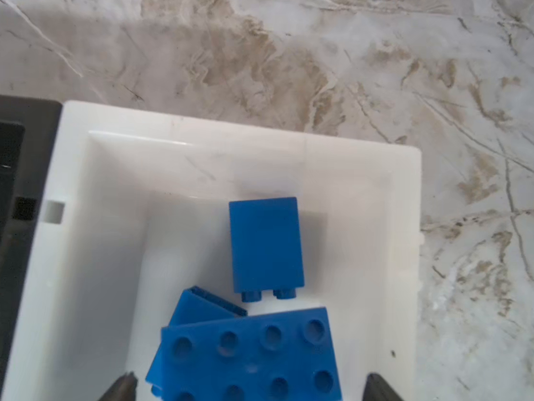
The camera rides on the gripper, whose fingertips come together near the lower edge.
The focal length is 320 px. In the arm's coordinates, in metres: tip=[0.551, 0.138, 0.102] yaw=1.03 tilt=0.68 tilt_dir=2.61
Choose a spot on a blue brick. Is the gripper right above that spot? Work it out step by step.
Blue brick: at (201, 306)
Where the gripper would land: (246, 382)
Gap right in the image ~ -0.020 m
Gap up in the image ~ 0.020 m
Image right, in the arm's axes = (cos(yaw), sin(yaw)) = (cos(1.03), sin(1.03)) = (0.515, 0.857)
Image up, in the arm's axes = (-sin(yaw), cos(yaw)) = (-0.857, 0.515)
Move = gap right * image right + gap up * image up = -0.020 * (0.515, 0.857) + 0.020 * (-0.857, 0.515) = (-0.027, -0.007) m
Goal = tip + move = (0.551, 0.138) + (-0.027, -0.007) = (0.524, 0.131) m
Distance to move = sqrt((-0.027)**2 + (-0.007)**2) = 0.028 m
Lined up (within 0.02 m)? 0.028 >= 0.02, so no
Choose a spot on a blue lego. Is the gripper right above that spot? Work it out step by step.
Blue lego: at (252, 367)
Where the gripper would land: (246, 382)
Gap right in the image ~ 0.001 m
Gap up in the image ~ 0.004 m
Image right, in the arm's axes = (cos(yaw), sin(yaw)) = (cos(1.03), sin(1.03)) = (0.515, 0.857)
Image up, in the arm's axes = (-sin(yaw), cos(yaw)) = (-0.857, 0.515)
Move = gap right * image right + gap up * image up = 0.001 * (0.515, 0.857) + 0.004 * (-0.857, 0.515) = (-0.003, 0.003) m
Goal = tip + move = (0.551, 0.138) + (-0.003, 0.003) = (0.548, 0.141) m
Distance to move = sqrt((-0.003)**2 + 0.003**2) = 0.004 m
Lined up (within 0.02 m)? 0.004 < 0.02, so yes
